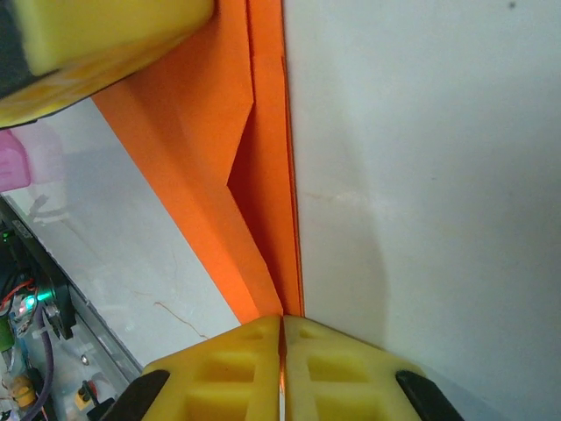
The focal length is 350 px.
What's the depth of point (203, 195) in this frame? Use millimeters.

103

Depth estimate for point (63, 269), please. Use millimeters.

274

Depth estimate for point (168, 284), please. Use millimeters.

141

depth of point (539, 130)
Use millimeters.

46

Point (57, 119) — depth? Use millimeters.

179

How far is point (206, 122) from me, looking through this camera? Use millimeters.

91

